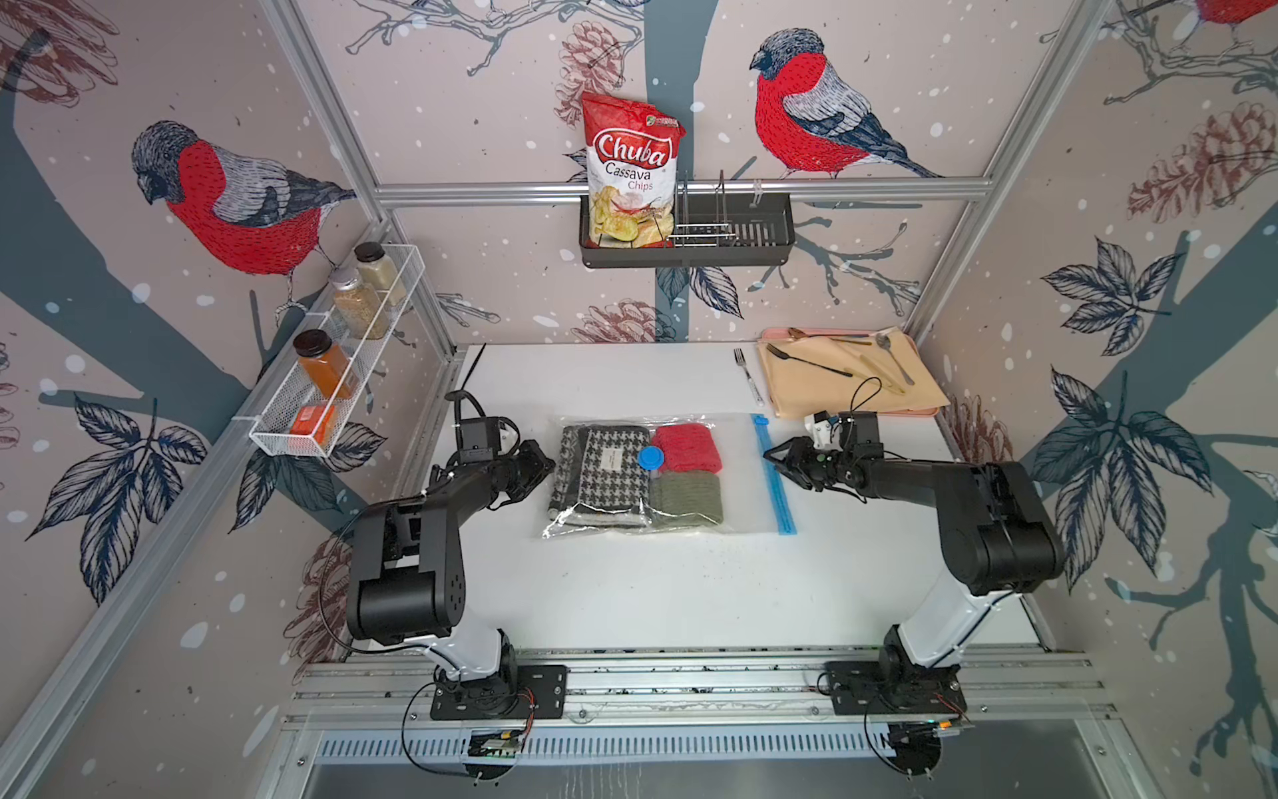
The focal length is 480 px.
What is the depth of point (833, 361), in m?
1.191
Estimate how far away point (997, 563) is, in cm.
48.4
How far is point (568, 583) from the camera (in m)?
0.877
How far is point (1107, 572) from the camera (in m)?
0.743
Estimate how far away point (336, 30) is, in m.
0.761
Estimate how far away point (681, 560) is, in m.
0.886
